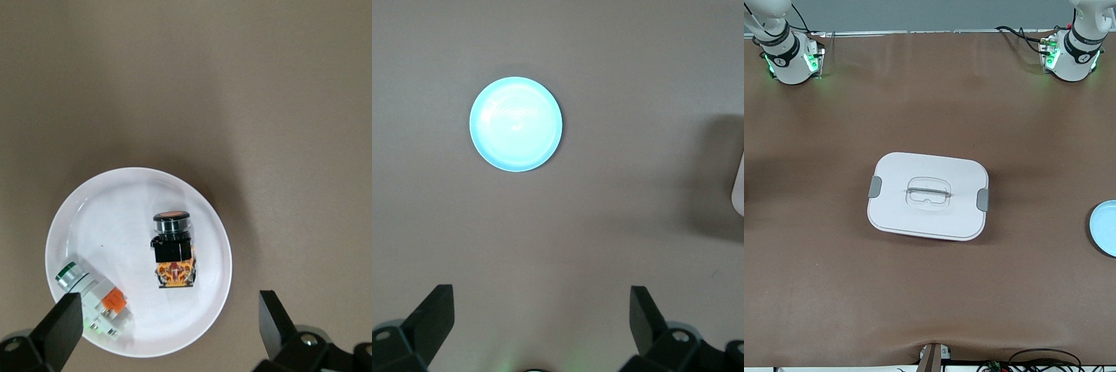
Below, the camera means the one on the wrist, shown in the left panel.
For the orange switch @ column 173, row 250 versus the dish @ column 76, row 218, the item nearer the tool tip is the orange switch.
